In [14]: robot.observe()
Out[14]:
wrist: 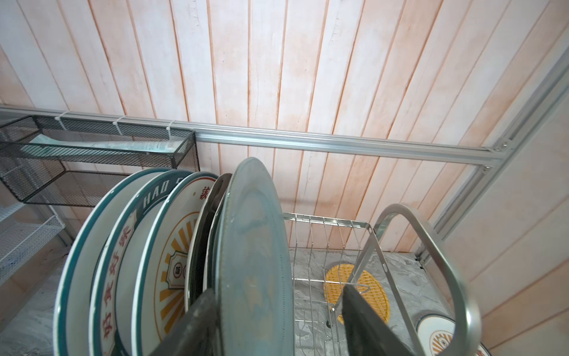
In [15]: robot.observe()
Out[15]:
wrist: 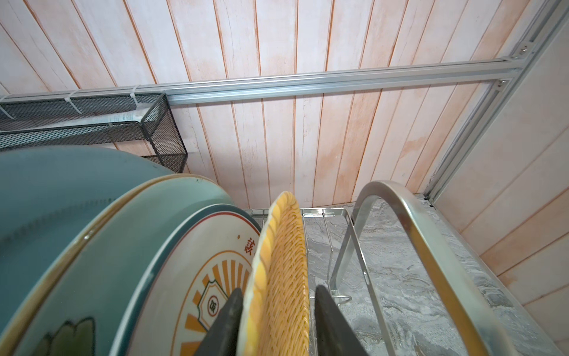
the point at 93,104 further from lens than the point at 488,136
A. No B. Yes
A.
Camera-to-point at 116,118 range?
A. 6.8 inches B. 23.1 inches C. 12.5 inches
C.
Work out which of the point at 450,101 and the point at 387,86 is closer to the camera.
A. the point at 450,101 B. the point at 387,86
B.
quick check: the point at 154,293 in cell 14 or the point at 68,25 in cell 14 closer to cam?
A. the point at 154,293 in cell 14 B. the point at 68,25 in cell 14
A.
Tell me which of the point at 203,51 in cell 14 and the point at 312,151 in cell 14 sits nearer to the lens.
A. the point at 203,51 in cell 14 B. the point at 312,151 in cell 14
A.
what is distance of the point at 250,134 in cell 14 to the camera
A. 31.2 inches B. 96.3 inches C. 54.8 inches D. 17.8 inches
D.
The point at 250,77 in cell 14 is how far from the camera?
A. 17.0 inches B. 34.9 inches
A.
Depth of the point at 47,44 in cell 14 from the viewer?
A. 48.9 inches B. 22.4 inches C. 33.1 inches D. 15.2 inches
D.
